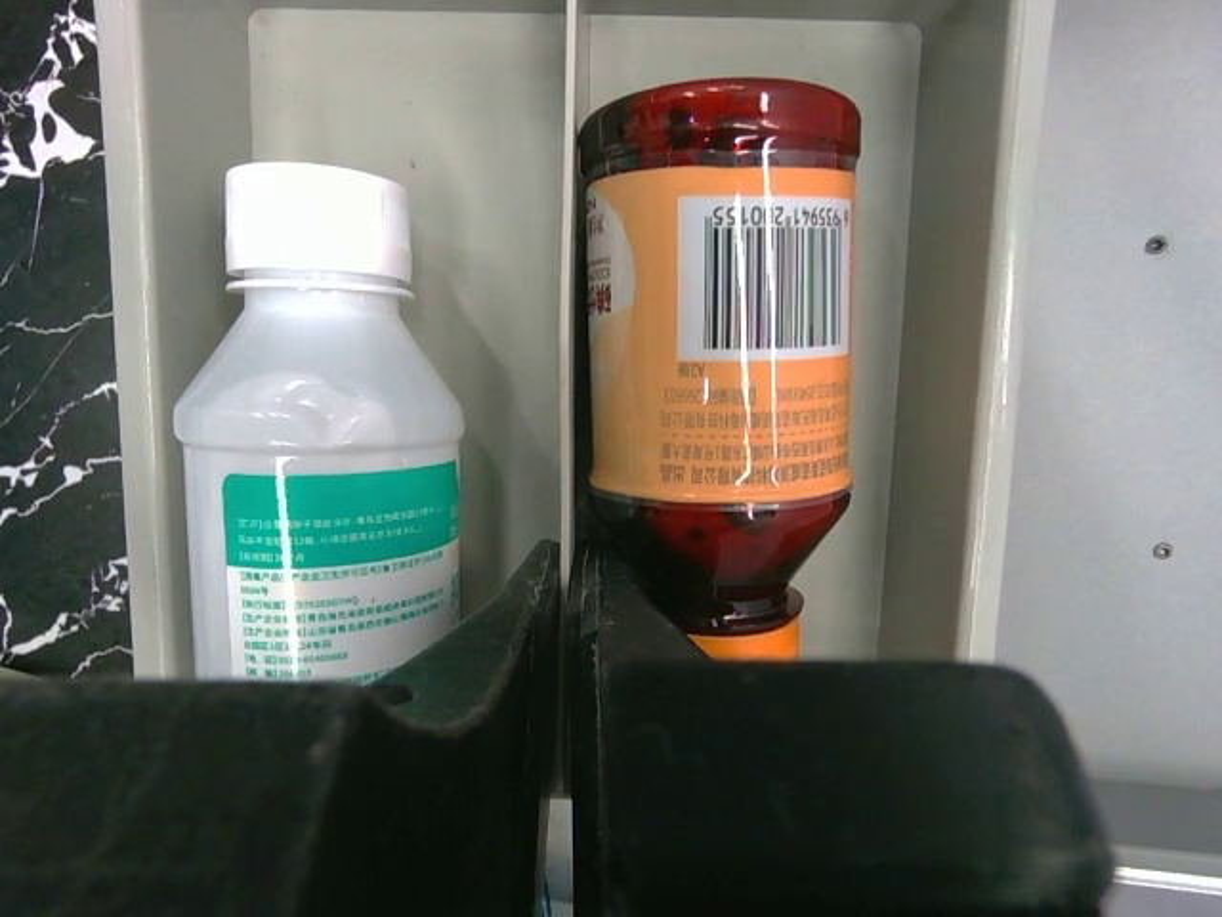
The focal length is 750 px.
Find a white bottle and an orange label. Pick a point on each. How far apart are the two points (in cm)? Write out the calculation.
White bottle: pixel (319, 428), depth ~ 11.0 cm
Orange label: pixel (718, 266), depth ~ 10.7 cm
Difference in the image plane ~ 6.2 cm
Depth difference = 11.0 - 10.7 = 0.3 cm
Total distance = sqrt(difference in the image plane**2 + depth difference**2) = sqrt(6.2**2 + 0.3**2) = 6.2 cm
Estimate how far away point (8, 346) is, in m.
0.277
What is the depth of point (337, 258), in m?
0.114
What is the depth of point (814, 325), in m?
0.110
